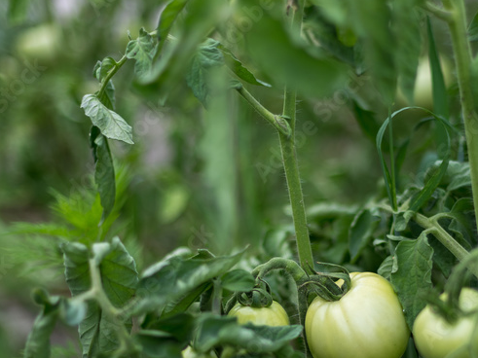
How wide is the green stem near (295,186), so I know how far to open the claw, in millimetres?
8 mm
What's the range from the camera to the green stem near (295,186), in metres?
0.67 m
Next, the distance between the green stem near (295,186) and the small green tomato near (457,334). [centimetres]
17 cm
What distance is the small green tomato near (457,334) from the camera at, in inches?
23 in
